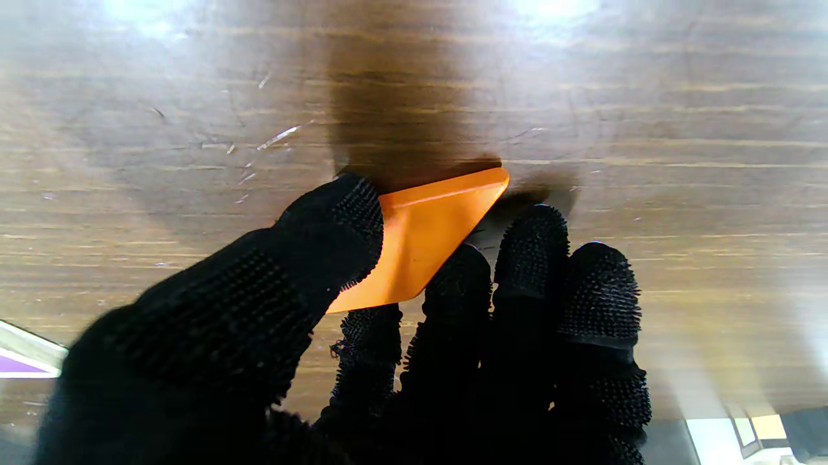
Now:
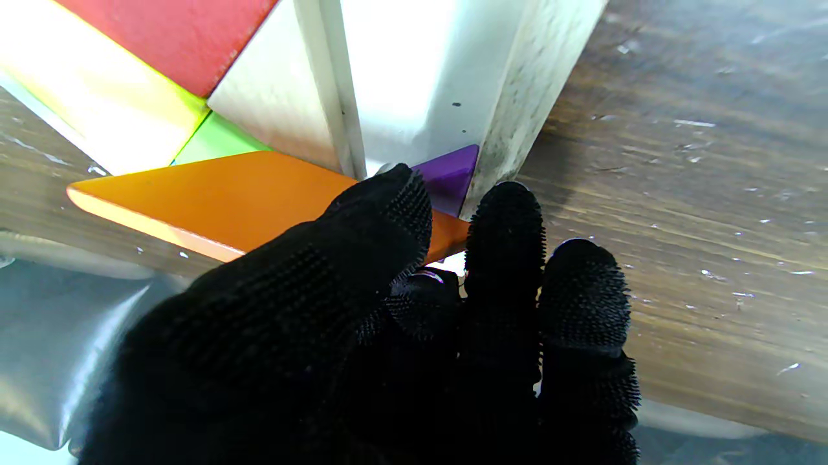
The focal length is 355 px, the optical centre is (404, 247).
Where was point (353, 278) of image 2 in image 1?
on the gripper
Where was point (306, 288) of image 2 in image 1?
on the gripper
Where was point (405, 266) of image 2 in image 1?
on the gripper
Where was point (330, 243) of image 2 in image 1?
on the gripper
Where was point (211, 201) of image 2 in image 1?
out of view
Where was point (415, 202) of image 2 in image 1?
on the gripper
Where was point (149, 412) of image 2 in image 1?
on the gripper
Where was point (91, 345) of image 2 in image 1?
out of view
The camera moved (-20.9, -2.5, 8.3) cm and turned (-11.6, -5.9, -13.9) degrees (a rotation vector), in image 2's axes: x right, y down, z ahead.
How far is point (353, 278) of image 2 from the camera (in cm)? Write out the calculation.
Same point in image 1: it moves with the camera, so can't triangulate
Depth by eye ≈ 6.8 cm
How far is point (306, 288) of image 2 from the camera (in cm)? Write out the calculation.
Same point in image 1: it moves with the camera, so can't triangulate
Depth by eye ≈ 6.2 cm
